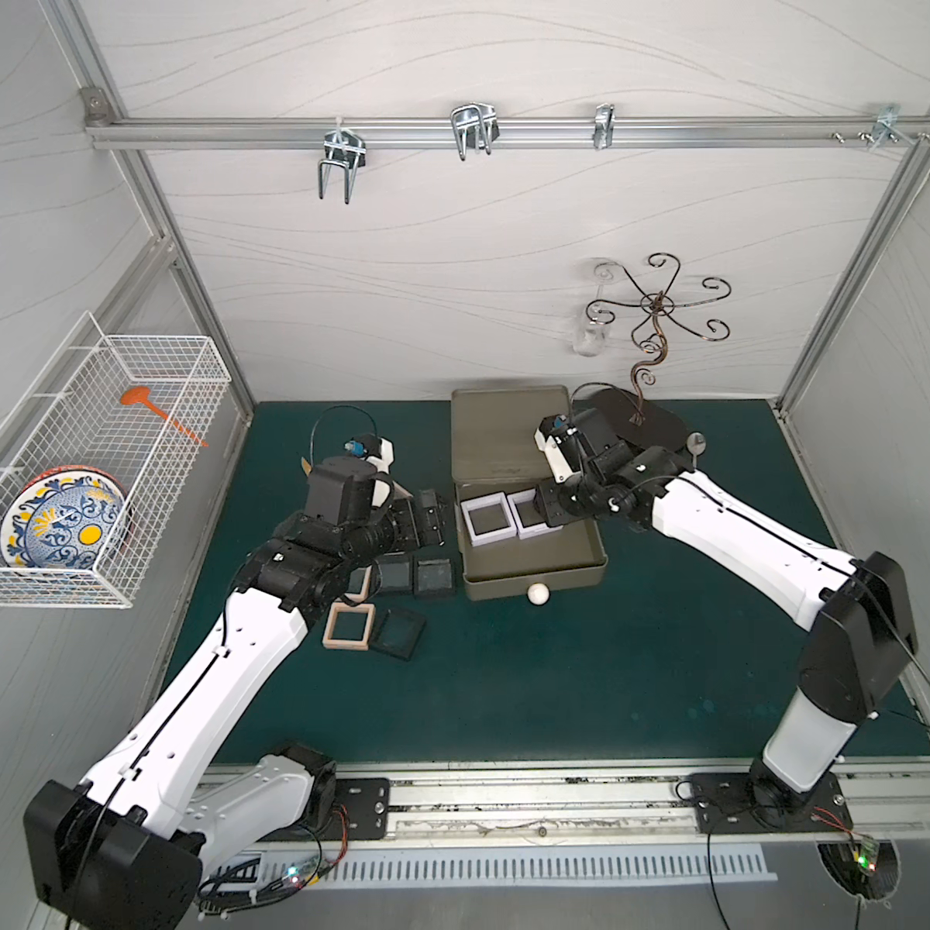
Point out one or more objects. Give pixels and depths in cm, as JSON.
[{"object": "white wire basket", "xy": [74, 495], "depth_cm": 63.3}, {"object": "blue yellow patterned plate", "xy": [61, 516], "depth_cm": 63.3}, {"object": "metal single hook", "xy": [604, 128], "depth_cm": 79.9}, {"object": "brown metal jewelry stand", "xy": [633, 418], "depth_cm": 118.7}, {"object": "clear wine glass", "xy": [601, 273], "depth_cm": 97.4}, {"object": "orange plastic spoon", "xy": [137, 395], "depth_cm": 79.4}]
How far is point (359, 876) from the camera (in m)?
0.710
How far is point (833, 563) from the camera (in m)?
0.489
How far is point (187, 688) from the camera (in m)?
0.444
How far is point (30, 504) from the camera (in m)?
0.606
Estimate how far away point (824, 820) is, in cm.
73.8
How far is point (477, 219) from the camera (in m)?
0.952
